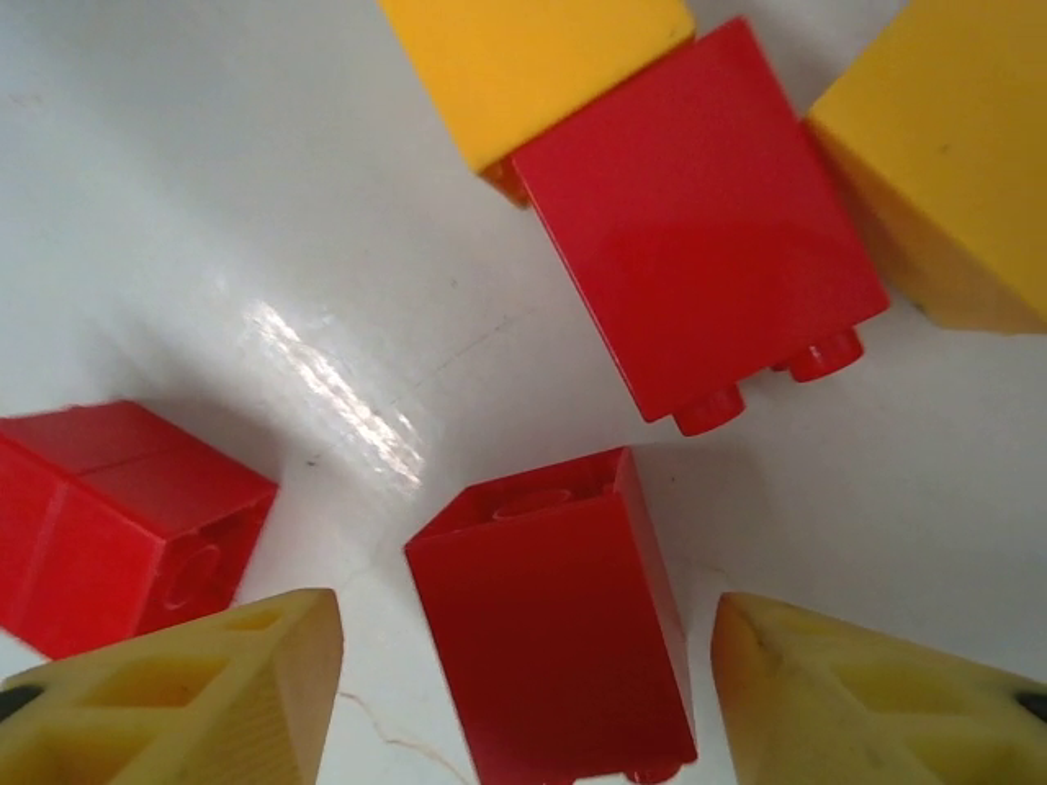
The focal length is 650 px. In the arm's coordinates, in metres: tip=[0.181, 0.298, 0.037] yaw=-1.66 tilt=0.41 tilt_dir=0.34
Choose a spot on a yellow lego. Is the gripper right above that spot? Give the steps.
Yellow lego: at (933, 126)
Going straight down, the gripper lands at: (529, 622)
Error right in the image ~ 0.046 m
Error up in the image ~ 0.065 m
Image right, in the arm's axes = (cos(yaw), sin(yaw)) = (cos(-1.66), sin(-1.66)) = (-0.089, -0.996)
Image up, in the arm's axes = (-sin(yaw), cos(yaw)) = (0.996, -0.089)
Move = error right * image right + error up * image up = 0.046 * (-0.089, -0.996) + 0.065 * (0.996, -0.089) = (0.061, -0.052) m
New position = tip + move = (0.181, 0.298) + (0.061, -0.052) = (0.242, 0.246) m
Length of the move = sqrt(0.061**2 + (-0.052)**2) = 0.080 m
Lined up (within 0.02 m)? 0.080 >= 0.02, so no
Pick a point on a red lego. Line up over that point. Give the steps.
Red lego: at (540, 571)
Going straight down, the gripper lands at: (529, 622)
Error right in the image ~ 0.002 m
Error up in the image ~ 0.010 m
Image right, in the arm's axes = (cos(yaw), sin(yaw)) = (cos(-1.66), sin(-1.66)) = (-0.089, -0.996)
Image up, in the arm's axes = (-sin(yaw), cos(yaw)) = (0.996, -0.089)
Move = error right * image right + error up * image up = 0.002 * (-0.089, -0.996) + 0.010 * (0.996, -0.089) = (0.010, -0.003) m
New position = tip + move = (0.181, 0.298) + (0.010, -0.003) = (0.191, 0.295) m
Length of the move = sqrt(0.010**2 + (-0.003)**2) = 0.010 m
Lined up to begin with (within 0.02 m)? 0.010 < 0.02, so yes
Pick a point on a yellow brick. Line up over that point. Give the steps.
Yellow brick: at (507, 66)
Going straight down, the gripper lands at: (529, 622)
Error right in the image ~ -0.002 m
Error up in the image ~ 0.074 m
Image right, in the arm's axes = (cos(yaw), sin(yaw)) = (cos(-1.66), sin(-1.66)) = (-0.089, -0.996)
Image up, in the arm's axes = (-sin(yaw), cos(yaw)) = (0.996, -0.089)
Move = error right * image right + error up * image up = -0.002 * (-0.089, -0.996) + 0.074 * (0.996, -0.089) = (0.074, -0.005) m
New position = tip + move = (0.181, 0.298) + (0.074, -0.005) = (0.255, 0.293) m
Length of the move = sqrt(0.074**2 + (-0.005)**2) = 0.074 m
Lined up to begin with (within 0.02 m)? 0.074 >= 0.02, so no
